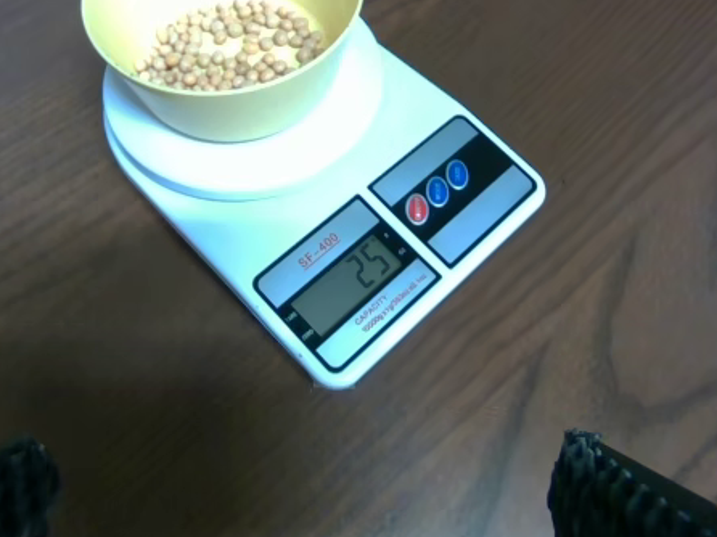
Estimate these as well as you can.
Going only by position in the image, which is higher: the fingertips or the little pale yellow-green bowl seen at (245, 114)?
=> The little pale yellow-green bowl seen at (245, 114) is higher in the image.
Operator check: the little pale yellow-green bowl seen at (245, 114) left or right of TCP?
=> Left for the little pale yellow-green bowl seen at (245, 114).
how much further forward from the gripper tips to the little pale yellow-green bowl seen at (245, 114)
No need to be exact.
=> 16 centimeters more.
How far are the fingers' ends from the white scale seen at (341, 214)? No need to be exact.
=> Roughly 16 centimeters.
